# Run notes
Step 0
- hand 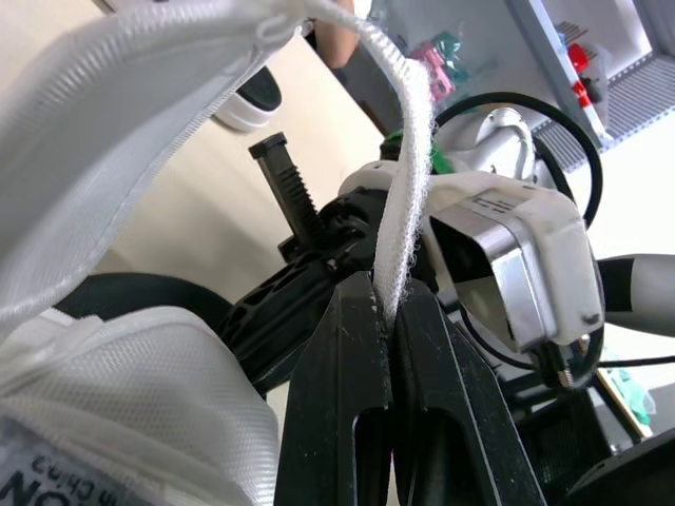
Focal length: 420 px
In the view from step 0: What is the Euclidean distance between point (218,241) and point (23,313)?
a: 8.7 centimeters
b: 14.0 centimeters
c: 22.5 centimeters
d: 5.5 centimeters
b
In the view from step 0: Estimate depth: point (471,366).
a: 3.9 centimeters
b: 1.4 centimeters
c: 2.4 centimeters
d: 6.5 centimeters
d
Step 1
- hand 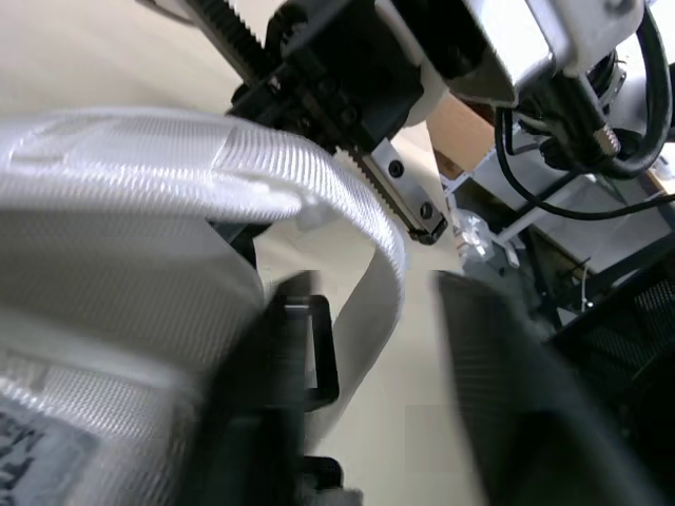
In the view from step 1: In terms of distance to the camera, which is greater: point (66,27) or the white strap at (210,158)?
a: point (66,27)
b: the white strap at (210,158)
a
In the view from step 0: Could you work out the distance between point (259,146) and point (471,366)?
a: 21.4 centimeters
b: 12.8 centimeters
b
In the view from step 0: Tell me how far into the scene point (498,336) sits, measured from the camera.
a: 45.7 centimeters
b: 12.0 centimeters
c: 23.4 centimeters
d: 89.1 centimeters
b
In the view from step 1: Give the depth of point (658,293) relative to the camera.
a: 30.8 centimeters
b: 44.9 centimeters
b
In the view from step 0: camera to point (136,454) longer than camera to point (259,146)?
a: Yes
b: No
b
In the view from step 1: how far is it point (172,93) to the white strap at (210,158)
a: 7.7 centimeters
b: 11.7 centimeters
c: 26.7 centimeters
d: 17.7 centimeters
d
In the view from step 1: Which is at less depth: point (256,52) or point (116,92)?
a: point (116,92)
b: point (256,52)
b
